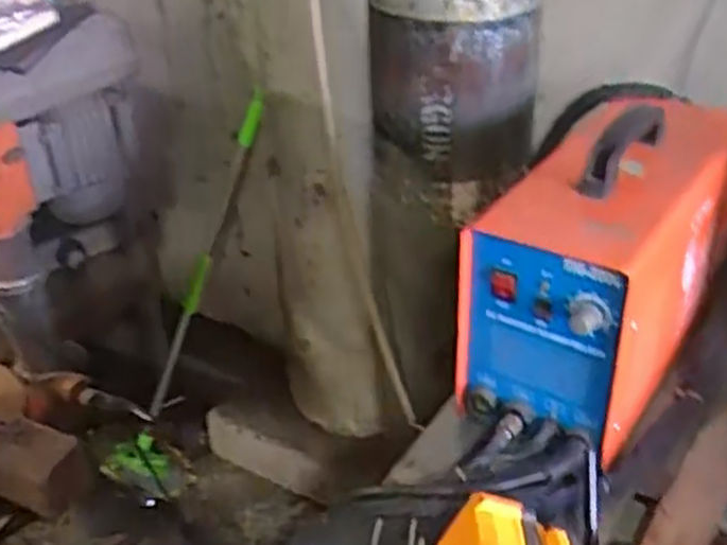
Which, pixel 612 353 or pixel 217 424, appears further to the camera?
pixel 217 424

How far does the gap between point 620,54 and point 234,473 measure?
4.207ft

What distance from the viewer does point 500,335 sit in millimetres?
773

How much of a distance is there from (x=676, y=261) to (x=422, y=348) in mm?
521

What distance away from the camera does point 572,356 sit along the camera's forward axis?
73.2 cm

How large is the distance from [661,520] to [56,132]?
3.198ft

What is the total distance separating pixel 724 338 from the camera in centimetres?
90.9

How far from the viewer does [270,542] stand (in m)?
1.778

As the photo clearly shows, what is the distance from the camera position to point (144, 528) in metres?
1.670

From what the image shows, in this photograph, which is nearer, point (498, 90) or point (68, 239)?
point (498, 90)

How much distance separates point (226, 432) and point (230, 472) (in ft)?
0.307

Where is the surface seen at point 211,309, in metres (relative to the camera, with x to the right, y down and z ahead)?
(-0.368, 0.089, 2.029)

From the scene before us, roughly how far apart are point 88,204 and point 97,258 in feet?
2.282

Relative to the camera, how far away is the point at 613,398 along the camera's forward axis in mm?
720

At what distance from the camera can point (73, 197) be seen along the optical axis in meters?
1.281

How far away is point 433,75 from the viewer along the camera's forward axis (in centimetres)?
91.8

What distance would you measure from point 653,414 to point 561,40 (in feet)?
1.569

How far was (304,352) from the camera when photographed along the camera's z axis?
177.0 cm

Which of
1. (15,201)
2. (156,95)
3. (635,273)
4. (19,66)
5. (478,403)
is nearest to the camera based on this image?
(635,273)

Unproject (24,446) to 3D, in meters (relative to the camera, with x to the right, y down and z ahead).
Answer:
(-0.452, 0.233, 1.110)

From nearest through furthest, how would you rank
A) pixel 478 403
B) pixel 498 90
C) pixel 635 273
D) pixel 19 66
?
pixel 635 273
pixel 478 403
pixel 498 90
pixel 19 66

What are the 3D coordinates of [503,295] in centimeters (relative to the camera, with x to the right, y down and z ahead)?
(12.3, 2.0, 73.9)

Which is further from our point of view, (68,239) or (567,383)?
(68,239)
